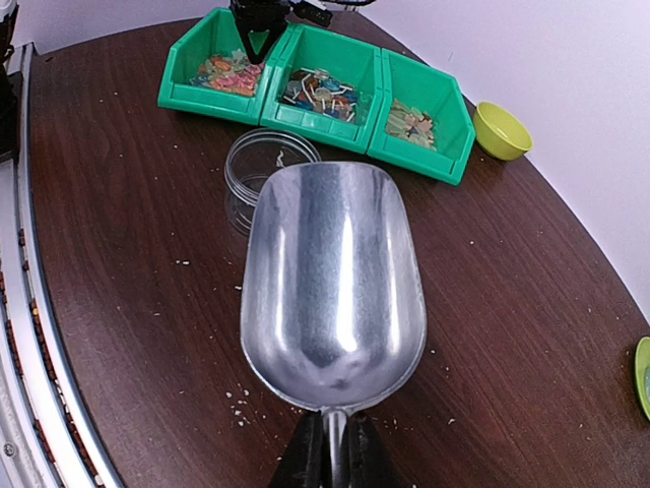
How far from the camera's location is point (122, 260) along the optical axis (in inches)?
10.16

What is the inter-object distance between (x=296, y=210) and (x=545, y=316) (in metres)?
0.368

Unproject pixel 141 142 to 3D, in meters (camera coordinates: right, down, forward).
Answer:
(-0.207, -0.108, 0.329)

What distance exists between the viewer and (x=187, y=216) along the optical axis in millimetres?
299

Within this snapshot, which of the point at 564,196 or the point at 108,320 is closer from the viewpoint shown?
the point at 108,320

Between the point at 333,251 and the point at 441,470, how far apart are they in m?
0.232

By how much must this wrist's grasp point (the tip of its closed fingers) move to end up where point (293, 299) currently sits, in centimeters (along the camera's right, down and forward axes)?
(-1.5, -3.4, 3.0)

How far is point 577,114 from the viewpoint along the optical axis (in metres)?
0.452

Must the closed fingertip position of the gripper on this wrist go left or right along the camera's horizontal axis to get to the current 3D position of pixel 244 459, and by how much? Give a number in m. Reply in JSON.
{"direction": "left", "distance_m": 0.063}

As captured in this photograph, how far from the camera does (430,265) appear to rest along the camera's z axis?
34.7 centimetres

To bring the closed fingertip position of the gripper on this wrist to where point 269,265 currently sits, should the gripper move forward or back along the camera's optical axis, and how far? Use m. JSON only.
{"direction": "forward", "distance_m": 0.031}

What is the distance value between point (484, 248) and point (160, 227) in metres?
0.354

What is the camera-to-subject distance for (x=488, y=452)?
25.3 cm

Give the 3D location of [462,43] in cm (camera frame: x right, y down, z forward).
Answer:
(26.3, -39.5, 57.3)

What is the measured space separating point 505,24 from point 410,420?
0.640 meters

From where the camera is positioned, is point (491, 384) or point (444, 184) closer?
point (491, 384)

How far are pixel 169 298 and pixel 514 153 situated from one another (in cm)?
49.5

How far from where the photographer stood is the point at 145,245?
27.2 cm

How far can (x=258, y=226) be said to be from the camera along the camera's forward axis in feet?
0.411

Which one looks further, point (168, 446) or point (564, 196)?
point (564, 196)

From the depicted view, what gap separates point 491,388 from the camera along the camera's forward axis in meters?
0.290

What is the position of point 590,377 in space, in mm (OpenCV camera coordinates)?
(333, 174, 329)

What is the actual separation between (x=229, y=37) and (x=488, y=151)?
0.428 metres

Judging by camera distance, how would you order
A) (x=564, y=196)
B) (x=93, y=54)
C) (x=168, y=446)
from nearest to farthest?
1. (x=168, y=446)
2. (x=93, y=54)
3. (x=564, y=196)

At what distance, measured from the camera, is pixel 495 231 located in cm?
40.8

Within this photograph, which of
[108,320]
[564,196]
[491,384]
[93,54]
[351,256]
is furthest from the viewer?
[564,196]

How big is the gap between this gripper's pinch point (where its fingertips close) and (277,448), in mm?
164
